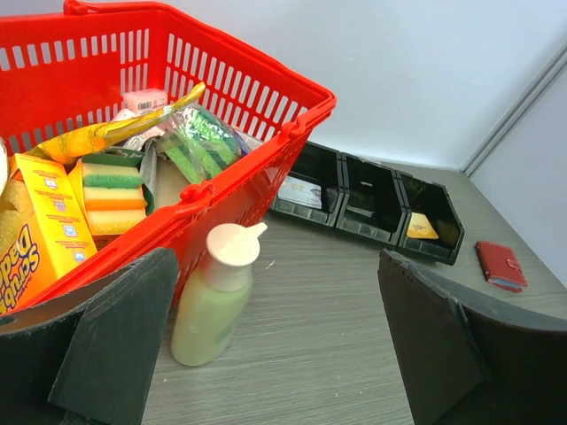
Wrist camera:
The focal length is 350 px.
**does the camera sit more than 30 in from point [207, 61]
(yes/no)**
No

**Estimate the camera's range to point [59, 89]. [inches]**
Measured from the camera, point [59, 89] is 16.9 in away.

**If I'm looking through this camera, how far away is point [467, 29], in inches?**
The camera depth at point [467, 29] is 28.6 in.

